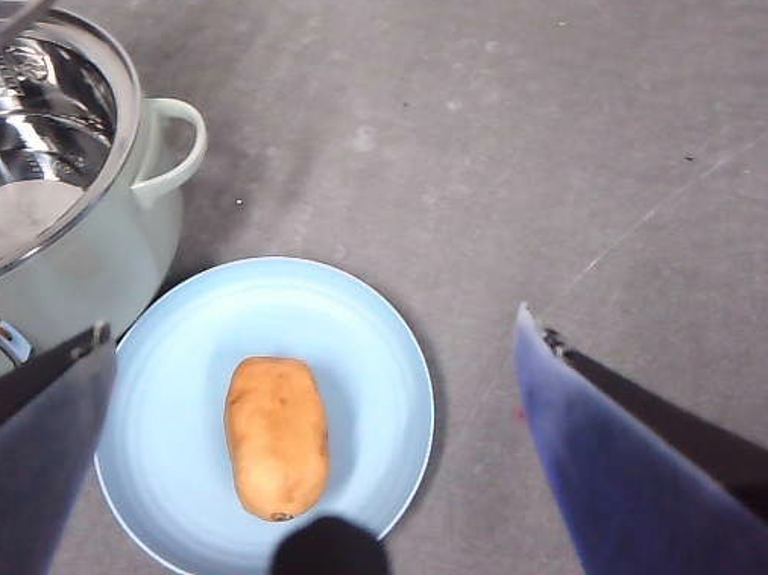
**Would the potato turn out too wide for fingers spreading to 11 centimetres? Answer yes or no.**
no

**Assuming the plate at (273, 305) stays put, should the potato be carried down or up in the picture to reach it?**
up

